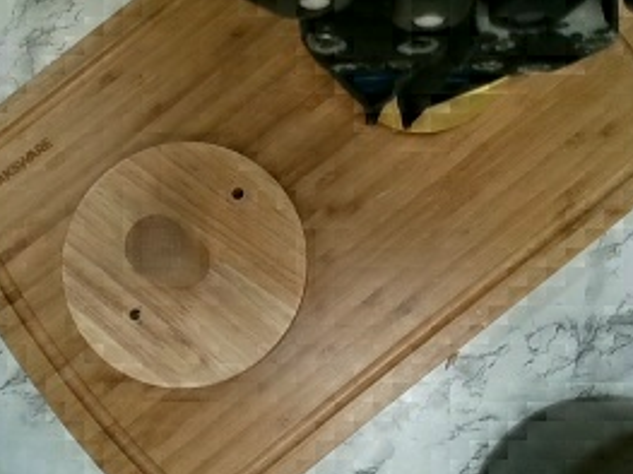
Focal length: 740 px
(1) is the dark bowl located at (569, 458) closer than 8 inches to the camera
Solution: No
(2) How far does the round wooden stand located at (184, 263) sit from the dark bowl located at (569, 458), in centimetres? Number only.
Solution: 20.1
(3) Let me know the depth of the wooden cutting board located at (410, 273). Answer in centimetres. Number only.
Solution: 44.4
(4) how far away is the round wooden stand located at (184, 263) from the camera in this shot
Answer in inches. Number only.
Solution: 14.8
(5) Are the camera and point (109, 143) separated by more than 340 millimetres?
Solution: Yes
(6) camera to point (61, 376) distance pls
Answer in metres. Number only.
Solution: 0.436
